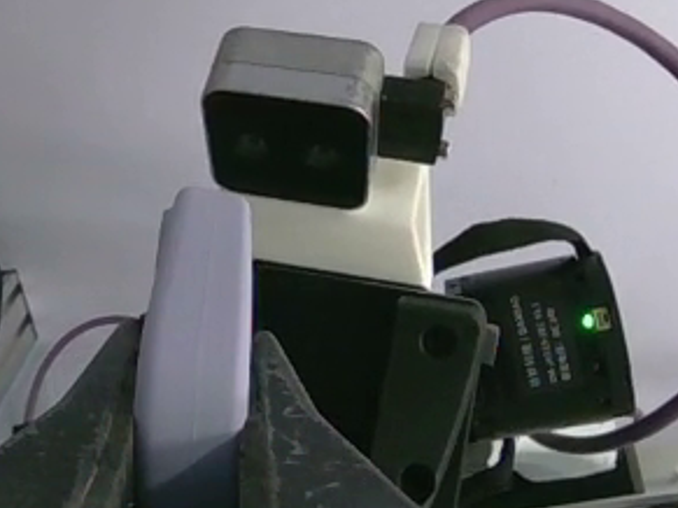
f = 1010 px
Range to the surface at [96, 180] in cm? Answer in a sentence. The surface at [96, 180] is at a depth of 82.0cm.
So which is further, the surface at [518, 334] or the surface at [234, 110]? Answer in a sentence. Out of the surface at [518, 334] and the surface at [234, 110], the one further from the camera is the surface at [518, 334].
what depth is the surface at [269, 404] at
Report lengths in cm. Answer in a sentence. From the viewpoint of this photo, the surface at [269, 404] is 10.9cm away.
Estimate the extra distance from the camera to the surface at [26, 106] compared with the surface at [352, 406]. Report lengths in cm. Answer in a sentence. Along the depth axis, the surface at [26, 106] lies beyond the surface at [352, 406] by 54.3cm.
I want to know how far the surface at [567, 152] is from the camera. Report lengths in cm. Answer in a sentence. Seen from the camera, the surface at [567, 152] lies at a depth of 86.8cm.
